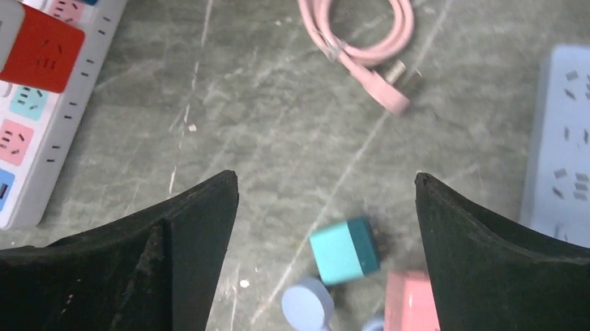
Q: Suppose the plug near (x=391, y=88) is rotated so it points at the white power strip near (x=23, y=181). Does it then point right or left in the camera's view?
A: Left.
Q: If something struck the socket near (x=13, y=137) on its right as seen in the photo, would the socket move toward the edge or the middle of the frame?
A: The edge.
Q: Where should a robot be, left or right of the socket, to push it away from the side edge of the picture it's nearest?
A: Left.
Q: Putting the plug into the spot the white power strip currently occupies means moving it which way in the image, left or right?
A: Left.
